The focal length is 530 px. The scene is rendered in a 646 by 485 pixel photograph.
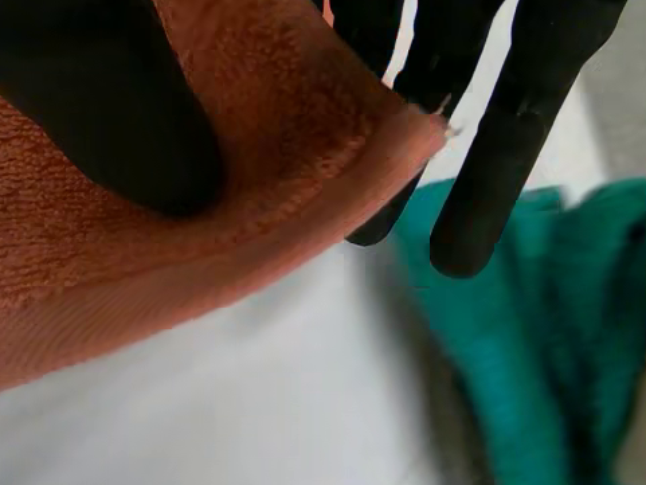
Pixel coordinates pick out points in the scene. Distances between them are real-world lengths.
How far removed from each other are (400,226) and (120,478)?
0.14m

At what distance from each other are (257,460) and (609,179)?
0.54 metres

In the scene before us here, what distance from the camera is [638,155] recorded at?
56.9cm

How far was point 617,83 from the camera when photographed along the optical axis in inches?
21.97

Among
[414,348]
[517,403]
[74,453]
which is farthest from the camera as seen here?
[414,348]

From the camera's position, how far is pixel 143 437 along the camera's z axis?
17.0 centimetres

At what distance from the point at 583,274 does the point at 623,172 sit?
46.3 centimetres

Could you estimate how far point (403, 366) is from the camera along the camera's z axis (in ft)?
0.84

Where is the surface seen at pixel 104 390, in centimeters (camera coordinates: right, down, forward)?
(-7.0, 4.7, 16.4)

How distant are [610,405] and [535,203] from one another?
9.3 centimetres

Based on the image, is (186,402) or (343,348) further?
(343,348)

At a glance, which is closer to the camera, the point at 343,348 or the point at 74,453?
the point at 74,453

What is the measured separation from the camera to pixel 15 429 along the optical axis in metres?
0.15

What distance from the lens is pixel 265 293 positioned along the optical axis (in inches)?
8.26

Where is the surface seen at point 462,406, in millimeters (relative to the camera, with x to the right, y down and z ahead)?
(65, 77, 248)

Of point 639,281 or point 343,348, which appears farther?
point 343,348

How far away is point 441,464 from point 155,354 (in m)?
0.17

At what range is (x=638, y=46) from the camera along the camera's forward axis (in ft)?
1.76

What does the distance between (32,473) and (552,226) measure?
19.9 centimetres

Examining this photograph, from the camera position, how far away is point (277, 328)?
0.694 feet

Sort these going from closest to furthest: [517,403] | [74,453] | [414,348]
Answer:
[74,453], [517,403], [414,348]

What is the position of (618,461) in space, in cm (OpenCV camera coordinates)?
(10.0, 7.4, 18.1)

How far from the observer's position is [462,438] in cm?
25.0
